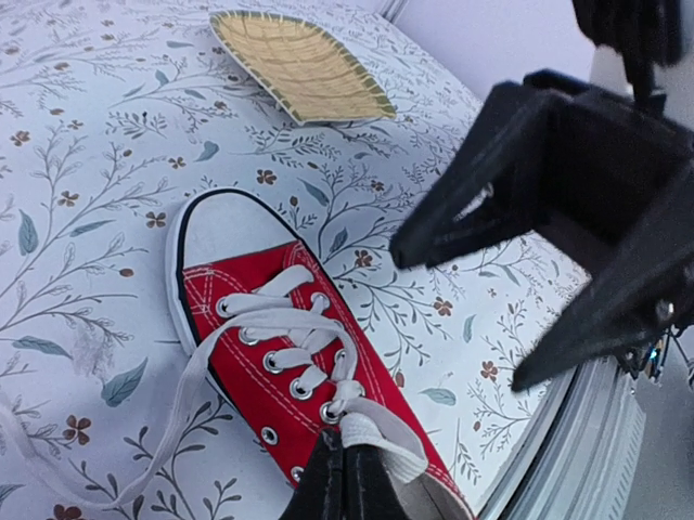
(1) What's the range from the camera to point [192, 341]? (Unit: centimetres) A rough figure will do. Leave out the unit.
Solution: 16
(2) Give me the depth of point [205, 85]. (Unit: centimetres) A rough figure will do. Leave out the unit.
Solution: 31
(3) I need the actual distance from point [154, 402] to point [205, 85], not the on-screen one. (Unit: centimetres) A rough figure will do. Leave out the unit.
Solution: 28
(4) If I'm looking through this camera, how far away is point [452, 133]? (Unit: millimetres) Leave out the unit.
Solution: 478
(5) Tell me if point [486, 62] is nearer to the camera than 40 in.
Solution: Yes.
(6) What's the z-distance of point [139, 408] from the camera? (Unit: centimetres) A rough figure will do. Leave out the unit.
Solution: 15
